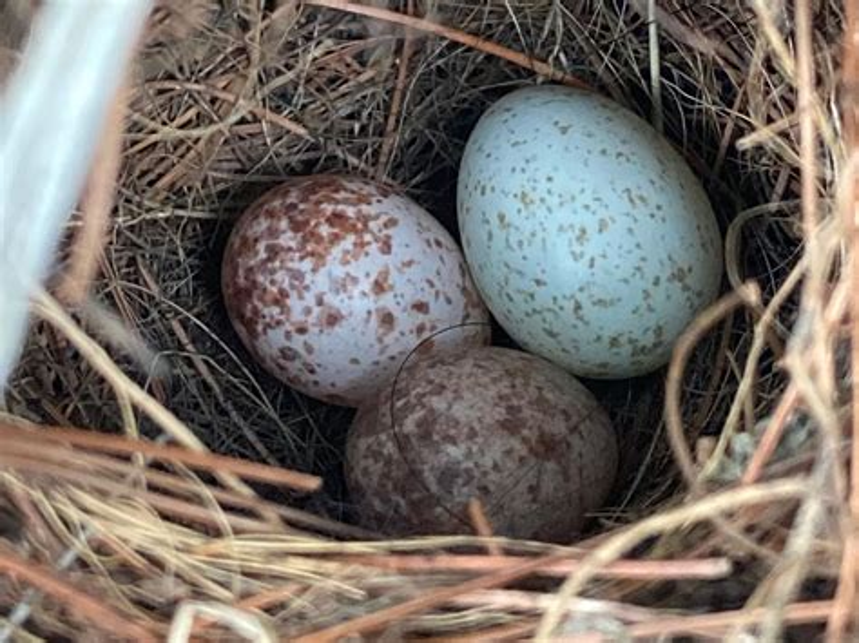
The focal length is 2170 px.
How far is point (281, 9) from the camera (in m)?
0.155
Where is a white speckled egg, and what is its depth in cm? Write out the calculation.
Location: (584, 232)
Opposite edges: (504, 98), (664, 363)
Size in pixels = √((664 - 504)² + (363 - 98)²) = 310 px
True size ≈ 2.1 cm
Distance = focal length × true size / size in pixels = 2170 × 2.1 / 310 = 14.7 cm
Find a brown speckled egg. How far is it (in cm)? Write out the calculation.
Location: (481, 448)
Opposite edges: (347, 455), (615, 444)
Size in pixels = √((615 - 347)² + (455 - 444)²) = 268 px
True size ≈ 1.8 cm
Distance = focal length × true size / size in pixels = 2170 × 1.8 / 268 = 14.6 cm
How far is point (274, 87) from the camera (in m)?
0.160
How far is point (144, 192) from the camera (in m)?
0.156
